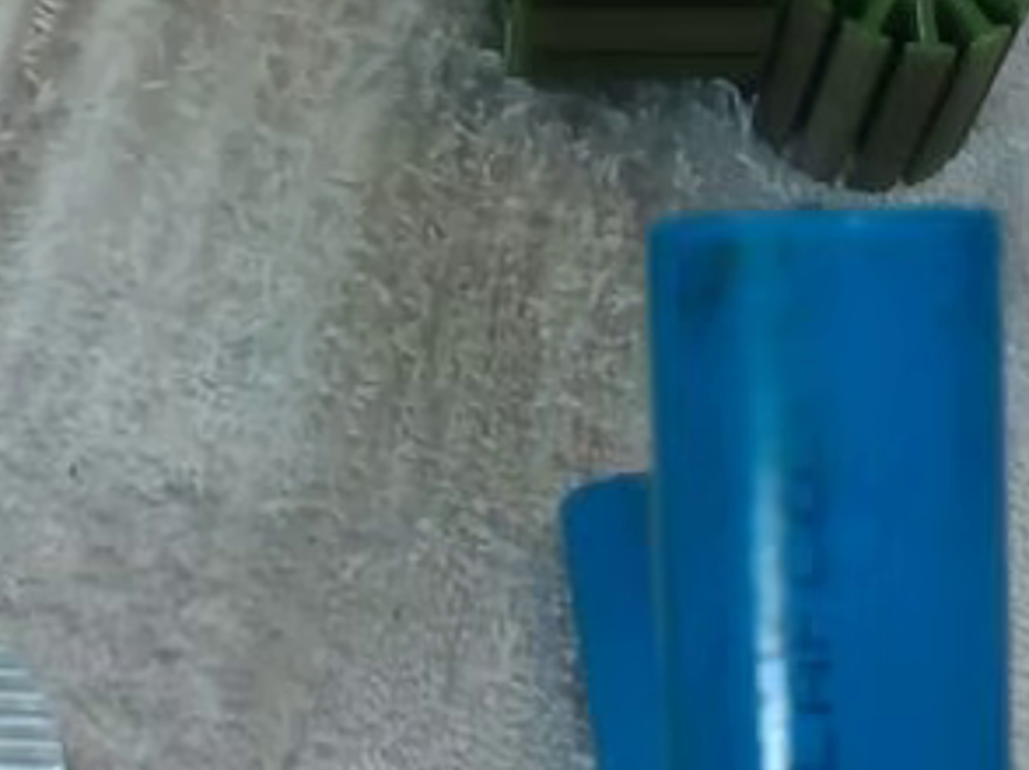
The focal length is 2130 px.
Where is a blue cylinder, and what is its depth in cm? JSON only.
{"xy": [827, 344], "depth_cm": 8.7}
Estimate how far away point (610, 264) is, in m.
0.336
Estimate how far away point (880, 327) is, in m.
0.087
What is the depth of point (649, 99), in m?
0.350
